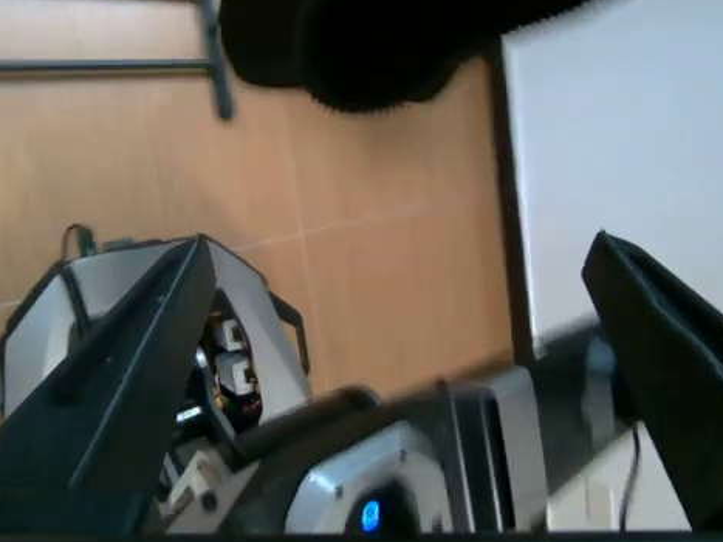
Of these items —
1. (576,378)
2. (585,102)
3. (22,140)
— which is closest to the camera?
(576,378)

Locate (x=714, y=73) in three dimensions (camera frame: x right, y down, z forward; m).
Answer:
(0.865, -0.484, 1.219)

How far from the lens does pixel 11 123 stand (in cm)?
94.8

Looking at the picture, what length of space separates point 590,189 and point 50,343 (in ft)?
4.823

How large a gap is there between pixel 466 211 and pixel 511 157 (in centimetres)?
26.4

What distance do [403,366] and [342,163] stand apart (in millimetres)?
634

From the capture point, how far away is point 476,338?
5.678 feet

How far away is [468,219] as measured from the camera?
1677 mm

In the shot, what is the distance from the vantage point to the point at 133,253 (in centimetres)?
85.9

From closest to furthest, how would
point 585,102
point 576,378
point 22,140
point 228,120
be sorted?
point 576,378 → point 22,140 → point 228,120 → point 585,102

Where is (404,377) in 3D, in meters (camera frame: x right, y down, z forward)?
(0.132, 0.327, 1.551)

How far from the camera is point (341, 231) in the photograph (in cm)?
139.2

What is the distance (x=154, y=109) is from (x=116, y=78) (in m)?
0.090

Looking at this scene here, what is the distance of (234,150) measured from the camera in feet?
3.940

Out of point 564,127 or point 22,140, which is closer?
point 22,140

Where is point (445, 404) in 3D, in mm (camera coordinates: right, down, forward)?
(70, 114, 425)

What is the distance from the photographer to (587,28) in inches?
56.08

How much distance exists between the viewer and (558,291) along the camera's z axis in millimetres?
1754

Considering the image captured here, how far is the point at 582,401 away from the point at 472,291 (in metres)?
1.226

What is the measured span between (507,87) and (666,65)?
20.00 inches

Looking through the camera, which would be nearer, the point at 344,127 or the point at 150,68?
the point at 150,68

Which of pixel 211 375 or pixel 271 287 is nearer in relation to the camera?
pixel 211 375

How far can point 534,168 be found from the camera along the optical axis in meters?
1.684
